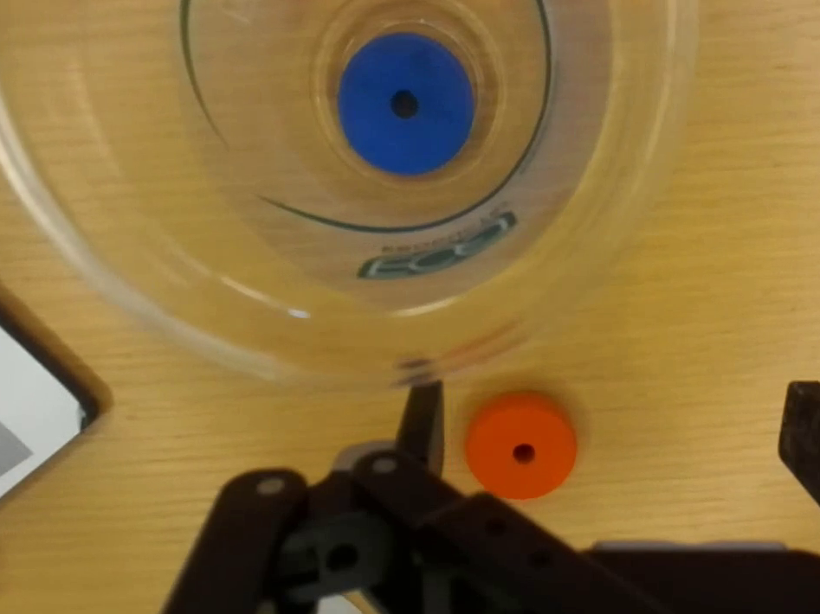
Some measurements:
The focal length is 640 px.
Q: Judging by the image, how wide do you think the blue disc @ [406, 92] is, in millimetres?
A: About 38 millimetres across.
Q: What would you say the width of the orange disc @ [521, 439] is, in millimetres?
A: Somewhere near 37 millimetres.
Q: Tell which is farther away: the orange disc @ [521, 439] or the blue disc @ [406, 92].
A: The orange disc, I'd say.
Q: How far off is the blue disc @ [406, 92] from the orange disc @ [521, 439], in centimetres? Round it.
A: I'd say 11 centimetres.
